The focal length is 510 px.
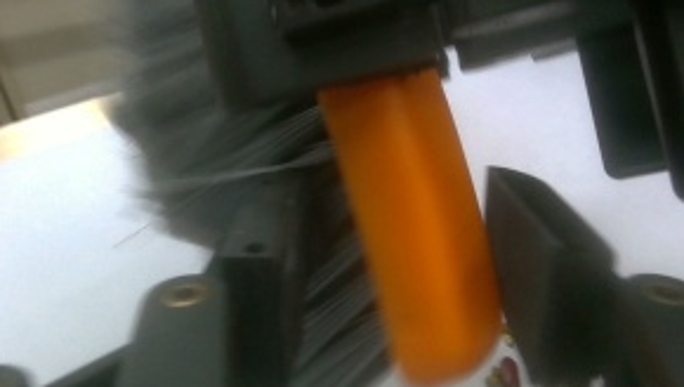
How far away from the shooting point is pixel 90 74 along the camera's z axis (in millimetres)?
1439

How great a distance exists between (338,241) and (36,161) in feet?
1.011

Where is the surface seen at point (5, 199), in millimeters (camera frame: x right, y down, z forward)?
(-203, 3, 310)

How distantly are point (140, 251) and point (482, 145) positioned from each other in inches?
9.12

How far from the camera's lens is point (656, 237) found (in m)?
0.277

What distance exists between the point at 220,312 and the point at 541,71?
44.7 cm

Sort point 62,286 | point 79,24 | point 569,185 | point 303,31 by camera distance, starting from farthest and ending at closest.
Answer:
point 79,24, point 569,185, point 62,286, point 303,31

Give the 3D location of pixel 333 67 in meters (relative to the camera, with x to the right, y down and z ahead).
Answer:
(-0.001, -0.017, 0.068)

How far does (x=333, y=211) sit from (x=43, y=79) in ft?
4.922

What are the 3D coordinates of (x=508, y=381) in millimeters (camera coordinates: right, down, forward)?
(67, 75, 206)

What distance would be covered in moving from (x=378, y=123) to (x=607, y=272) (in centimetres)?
4.5

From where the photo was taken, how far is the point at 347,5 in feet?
0.207

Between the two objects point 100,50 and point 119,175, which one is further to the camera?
point 100,50

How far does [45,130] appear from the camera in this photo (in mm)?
410

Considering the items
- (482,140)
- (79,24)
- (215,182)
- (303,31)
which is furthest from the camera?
(79,24)

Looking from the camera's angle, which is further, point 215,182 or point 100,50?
point 100,50

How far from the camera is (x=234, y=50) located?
7.0 centimetres

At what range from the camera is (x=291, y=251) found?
9.3cm

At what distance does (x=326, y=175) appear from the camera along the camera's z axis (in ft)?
0.367

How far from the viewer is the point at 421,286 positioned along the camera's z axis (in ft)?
0.306

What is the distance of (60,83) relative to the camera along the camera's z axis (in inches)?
54.70

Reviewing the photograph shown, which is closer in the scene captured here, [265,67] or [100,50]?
[265,67]

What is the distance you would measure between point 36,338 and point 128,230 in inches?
2.95
